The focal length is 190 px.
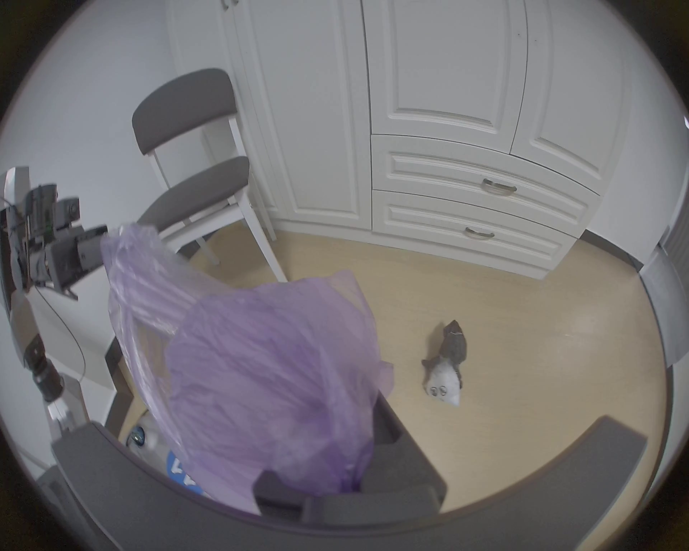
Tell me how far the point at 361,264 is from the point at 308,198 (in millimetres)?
349

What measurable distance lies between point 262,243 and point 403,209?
1.562ft

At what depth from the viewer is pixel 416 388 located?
0.440 metres

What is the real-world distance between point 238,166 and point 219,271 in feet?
1.876

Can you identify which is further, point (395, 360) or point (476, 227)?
point (476, 227)

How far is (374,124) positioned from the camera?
1.422 ft

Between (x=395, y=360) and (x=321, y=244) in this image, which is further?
(x=321, y=244)

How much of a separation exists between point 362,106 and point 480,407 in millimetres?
883

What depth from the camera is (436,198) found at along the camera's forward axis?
539 mm

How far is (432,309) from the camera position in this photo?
0.586m

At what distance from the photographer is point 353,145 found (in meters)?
0.503

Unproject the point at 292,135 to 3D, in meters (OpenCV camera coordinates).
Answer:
(-0.177, -0.477, 0.525)

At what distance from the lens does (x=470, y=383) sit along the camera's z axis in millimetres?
419

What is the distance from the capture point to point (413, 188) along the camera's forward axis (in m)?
0.544

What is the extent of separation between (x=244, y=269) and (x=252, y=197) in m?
0.341

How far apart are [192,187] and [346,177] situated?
490 mm

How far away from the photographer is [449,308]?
579 millimetres

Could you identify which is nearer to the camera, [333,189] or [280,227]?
[333,189]

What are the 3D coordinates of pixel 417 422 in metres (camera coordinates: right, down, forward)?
(0.186, 0.374, 0.382)

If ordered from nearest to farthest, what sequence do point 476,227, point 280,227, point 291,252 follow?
point 476,227
point 291,252
point 280,227

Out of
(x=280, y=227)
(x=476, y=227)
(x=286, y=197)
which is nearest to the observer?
(x=476, y=227)

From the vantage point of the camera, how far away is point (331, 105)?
42.0 centimetres

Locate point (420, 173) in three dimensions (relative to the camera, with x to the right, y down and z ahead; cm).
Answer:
(22.9, -31.1, 49.9)
